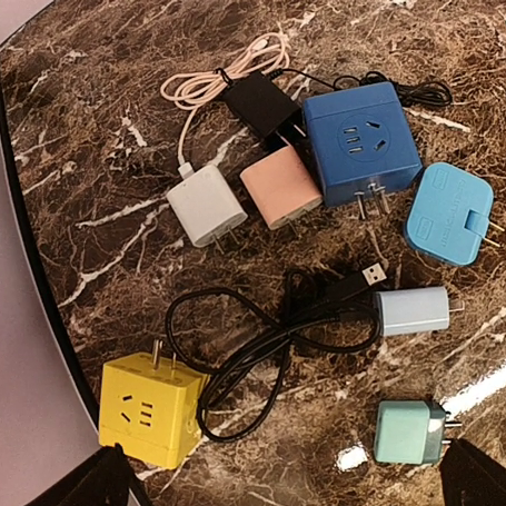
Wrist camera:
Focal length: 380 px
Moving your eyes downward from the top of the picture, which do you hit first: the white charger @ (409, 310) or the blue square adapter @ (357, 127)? the blue square adapter
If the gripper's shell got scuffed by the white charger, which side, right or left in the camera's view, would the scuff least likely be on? left
